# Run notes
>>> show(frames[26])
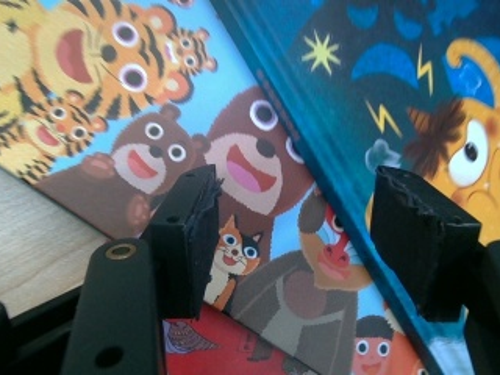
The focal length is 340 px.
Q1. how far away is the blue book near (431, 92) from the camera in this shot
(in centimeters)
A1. 14.6 centimetres

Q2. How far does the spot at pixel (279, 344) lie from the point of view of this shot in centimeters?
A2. 11.3 centimetres

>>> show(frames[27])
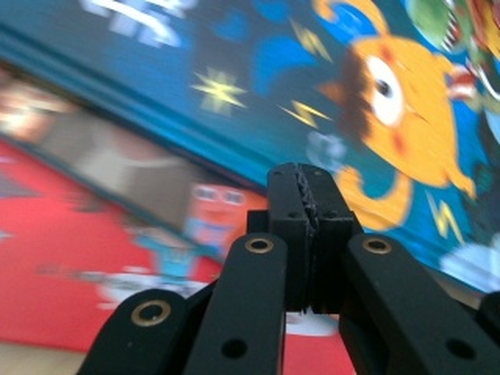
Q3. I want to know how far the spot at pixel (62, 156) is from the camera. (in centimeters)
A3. 10.6 centimetres

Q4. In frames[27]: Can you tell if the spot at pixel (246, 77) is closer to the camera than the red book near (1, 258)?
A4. no

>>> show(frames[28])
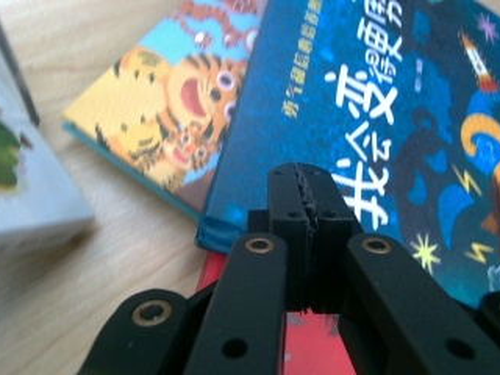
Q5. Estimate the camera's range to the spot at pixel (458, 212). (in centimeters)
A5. 16.6 centimetres

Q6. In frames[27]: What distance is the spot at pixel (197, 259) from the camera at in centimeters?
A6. 12.1 centimetres

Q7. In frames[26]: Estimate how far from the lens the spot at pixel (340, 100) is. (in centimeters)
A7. 12.8 centimetres

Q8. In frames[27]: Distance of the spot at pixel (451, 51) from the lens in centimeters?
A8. 18.7 centimetres

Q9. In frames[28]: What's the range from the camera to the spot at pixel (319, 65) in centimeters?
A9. 16.3 centimetres

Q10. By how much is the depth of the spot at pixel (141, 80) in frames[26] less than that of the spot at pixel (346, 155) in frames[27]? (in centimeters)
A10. 2.6 centimetres

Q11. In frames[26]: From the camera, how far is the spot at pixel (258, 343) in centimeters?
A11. 12.0 centimetres

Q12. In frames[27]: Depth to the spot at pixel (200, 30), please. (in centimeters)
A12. 12.7 centimetres

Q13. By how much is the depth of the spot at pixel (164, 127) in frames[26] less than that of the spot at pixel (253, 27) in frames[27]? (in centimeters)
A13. 2.5 centimetres

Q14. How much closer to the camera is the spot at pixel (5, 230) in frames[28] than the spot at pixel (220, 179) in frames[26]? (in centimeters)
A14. 3.3 centimetres

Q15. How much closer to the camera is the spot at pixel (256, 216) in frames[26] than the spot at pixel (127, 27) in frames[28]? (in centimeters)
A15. 4.8 centimetres

